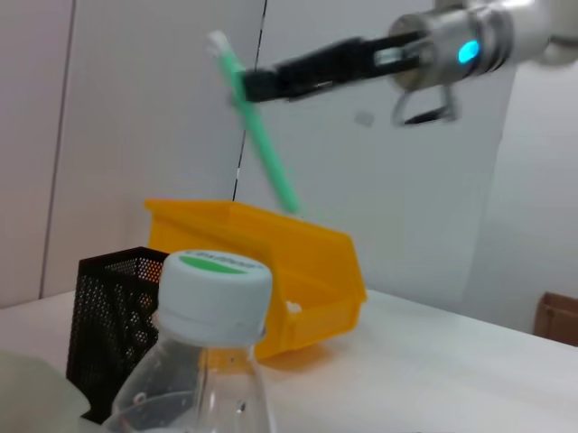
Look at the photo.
Between the point at <526, 272> and the point at <182, 257>, which is nearer the lens?
The point at <182, 257> is nearer.
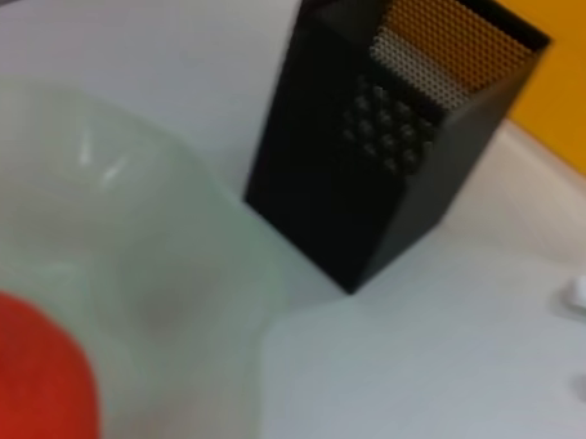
Between the point at <18, 416> and the point at <477, 413>, which is nearer the lens?
The point at <18, 416> is nearer.
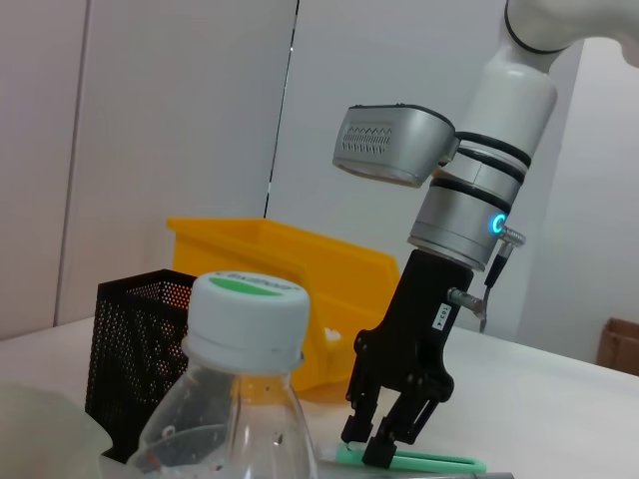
Between the point at <456, 189> and the point at <629, 202>, which is nearer the lens?
The point at <456, 189> is nearer.
